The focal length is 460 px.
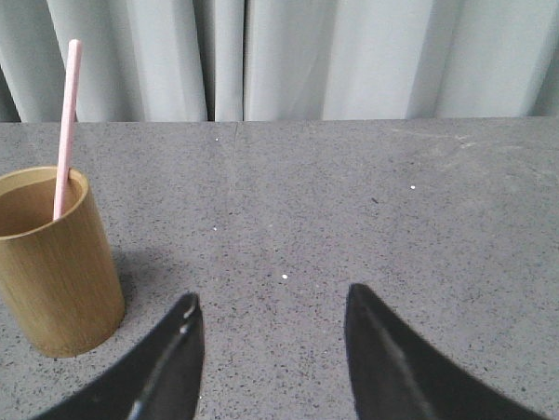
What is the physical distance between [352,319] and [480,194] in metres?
0.48

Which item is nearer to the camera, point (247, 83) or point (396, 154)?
point (396, 154)

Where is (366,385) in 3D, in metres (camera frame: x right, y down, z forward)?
(0.018, 0.035, 0.095)

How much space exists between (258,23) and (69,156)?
33.8cm

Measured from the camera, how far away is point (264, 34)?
1.923ft

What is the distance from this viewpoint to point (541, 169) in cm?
56.7

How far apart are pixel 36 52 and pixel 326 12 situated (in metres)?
0.40

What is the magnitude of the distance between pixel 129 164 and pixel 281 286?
0.912 feet

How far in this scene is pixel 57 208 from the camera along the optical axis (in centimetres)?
33.6

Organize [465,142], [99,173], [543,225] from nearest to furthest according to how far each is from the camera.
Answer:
1. [543,225]
2. [99,173]
3. [465,142]

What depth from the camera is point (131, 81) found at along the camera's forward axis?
0.66 metres

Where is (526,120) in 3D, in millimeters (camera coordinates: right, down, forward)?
(352, -127, 661)

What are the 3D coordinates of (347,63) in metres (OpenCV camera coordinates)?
(0.096, -0.207, 0.648)

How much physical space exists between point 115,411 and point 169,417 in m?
0.01

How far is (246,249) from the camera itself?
457 millimetres

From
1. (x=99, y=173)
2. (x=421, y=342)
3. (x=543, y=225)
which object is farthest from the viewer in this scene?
(x=99, y=173)

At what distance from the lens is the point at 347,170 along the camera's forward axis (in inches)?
22.25

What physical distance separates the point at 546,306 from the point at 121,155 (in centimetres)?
49.7

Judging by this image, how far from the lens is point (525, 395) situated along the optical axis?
13.39 inches

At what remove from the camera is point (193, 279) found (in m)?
0.43

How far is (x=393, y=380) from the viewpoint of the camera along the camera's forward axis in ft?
0.25

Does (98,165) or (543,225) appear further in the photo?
(98,165)
